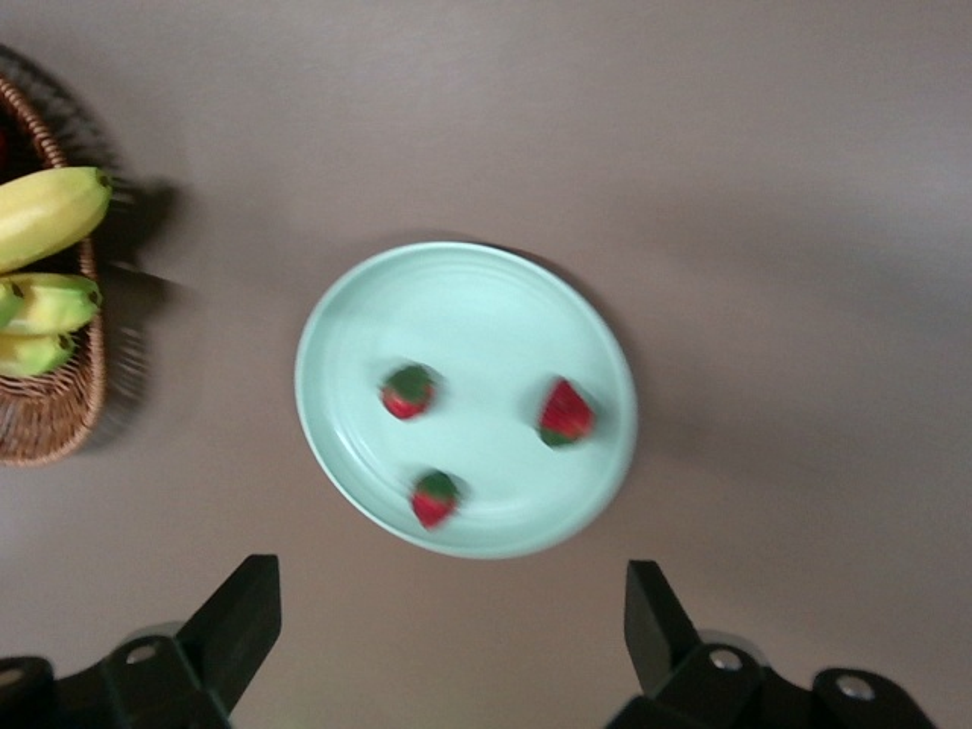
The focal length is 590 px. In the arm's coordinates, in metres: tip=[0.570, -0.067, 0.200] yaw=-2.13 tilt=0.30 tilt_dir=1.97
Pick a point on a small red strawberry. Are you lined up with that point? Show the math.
Small red strawberry: pixel (433, 494)
Spot straight below the gripper: (532, 366)
Gap right in the image ≈ -0.060 m
Gap up in the image ≈ -0.080 m
Image right, in the arm's axes = (cos(yaw), sin(yaw)) = (cos(-2.13), sin(-2.13)) = (-0.531, -0.848)
Image up, in the arm's axes = (-sin(yaw), cos(yaw)) = (0.848, -0.531)
Move = gap right · image right + gap up · image up = -0.060 · (-0.531, -0.848) + (-0.080) · (0.848, -0.531) = (-0.036, 0.093) m
New position = tip + move = (0.570, -0.067) + (-0.036, 0.093) = (0.534, 0.026) m
Length of the move = √((-0.036)² + 0.093²) = 0.100 m
Lined up (within 0.02 m)? 0.100 ≥ 0.02, so no
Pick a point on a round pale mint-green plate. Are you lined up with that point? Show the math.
Round pale mint-green plate: pixel (474, 312)
Spot straight below the gripper: (532, 366)
Gap right in the image ≈ -0.034 m
Gap up in the image ≈ 0.033 m
Image right, in the arm's axes = (cos(yaw), sin(yaw)) = (cos(-2.13), sin(-2.13)) = (-0.531, -0.848)
Image up, in the arm's axes = (-sin(yaw), cos(yaw)) = (0.848, -0.531)
Move = gap right · image right + gap up · image up = -0.034 · (-0.531, -0.848) + 0.033 · (0.848, -0.531) = (0.046, 0.011) m
New position = tip + move = (0.570, -0.067) + (0.046, 0.011) = (0.616, -0.056) m
Length of the move = √(0.046² + 0.011²) = 0.047 m
Lined up (within 0.02 m)? 0.047 ≥ 0.02, so no
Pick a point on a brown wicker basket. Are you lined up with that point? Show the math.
Brown wicker basket: pixel (49, 410)
Spot straight below the gripper: (532, 366)
Gap right in the image ≈ -0.348 m
Gap up in the image ≈ -0.047 m
Image right, in the arm's axes = (cos(yaw), sin(yaw)) = (cos(-2.13), sin(-2.13)) = (-0.531, -0.848)
Image up, in the arm's axes = (-sin(yaw), cos(yaw)) = (0.848, -0.531)
Move = gap right · image right + gap up · image up = -0.348 · (-0.531, -0.848) + (-0.047) · (0.848, -0.531) = (0.145, 0.320) m
New position = tip + move = (0.570, -0.067) + (0.145, 0.320) = (0.715, 0.253) m
Length of the move = √(0.145² + 0.320²) = 0.351 m
Lined up (within 0.02 m)? 0.351 ≥ 0.02, so no
